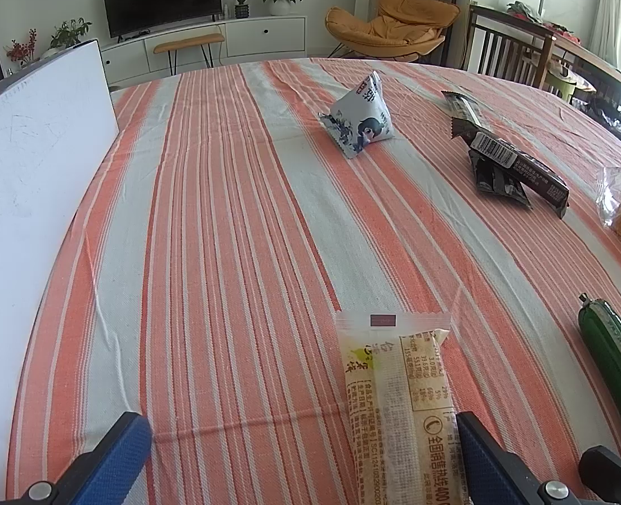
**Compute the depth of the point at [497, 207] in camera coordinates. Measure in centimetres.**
Its depth is about 20.6 cm.

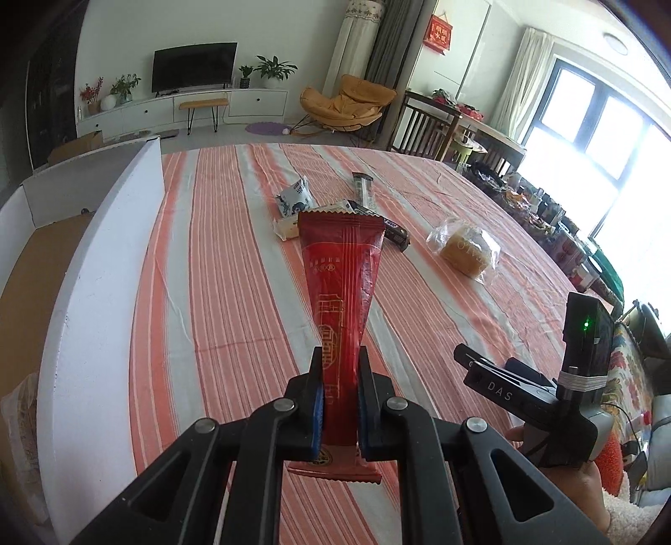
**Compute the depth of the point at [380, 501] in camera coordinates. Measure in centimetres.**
Its depth is about 14.4 cm.

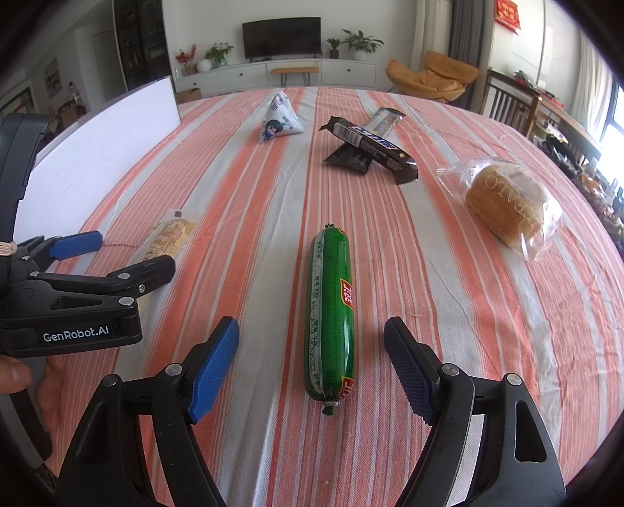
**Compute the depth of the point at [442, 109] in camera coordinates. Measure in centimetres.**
Its depth is about 40.6 cm.

